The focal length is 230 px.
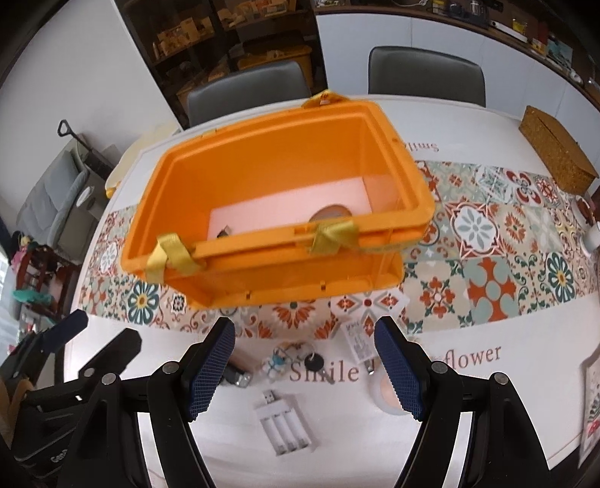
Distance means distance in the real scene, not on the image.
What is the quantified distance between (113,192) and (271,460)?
5.160ft

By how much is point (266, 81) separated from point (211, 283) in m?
0.58

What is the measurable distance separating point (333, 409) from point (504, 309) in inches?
10.23

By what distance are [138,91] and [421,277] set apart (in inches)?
75.08

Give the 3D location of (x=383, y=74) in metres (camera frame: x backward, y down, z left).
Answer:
(-0.496, -0.477, -0.227)

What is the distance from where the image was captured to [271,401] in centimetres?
22.7

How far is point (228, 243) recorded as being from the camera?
17.0 cm

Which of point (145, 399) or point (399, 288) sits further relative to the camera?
point (399, 288)

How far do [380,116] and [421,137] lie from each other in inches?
10.17

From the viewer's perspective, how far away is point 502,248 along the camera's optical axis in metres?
0.26

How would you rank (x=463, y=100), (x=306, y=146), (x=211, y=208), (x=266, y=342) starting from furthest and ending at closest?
(x=463, y=100) → (x=211, y=208) → (x=306, y=146) → (x=266, y=342)

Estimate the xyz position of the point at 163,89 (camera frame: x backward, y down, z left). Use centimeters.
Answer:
(-90.5, -85.2, 73.5)

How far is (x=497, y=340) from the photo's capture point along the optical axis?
202 millimetres

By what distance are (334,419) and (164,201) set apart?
33.2 centimetres

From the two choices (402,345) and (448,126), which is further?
(448,126)

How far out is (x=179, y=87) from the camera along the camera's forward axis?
3.260 ft

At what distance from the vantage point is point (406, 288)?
0.27m

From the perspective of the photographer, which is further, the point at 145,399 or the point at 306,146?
the point at 306,146

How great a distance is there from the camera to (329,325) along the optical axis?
265mm

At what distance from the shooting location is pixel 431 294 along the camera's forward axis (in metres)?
0.26

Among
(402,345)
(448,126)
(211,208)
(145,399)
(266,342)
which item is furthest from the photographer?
(448,126)

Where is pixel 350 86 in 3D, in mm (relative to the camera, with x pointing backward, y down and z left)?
(-872, -719, -220)

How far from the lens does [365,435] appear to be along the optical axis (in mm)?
189
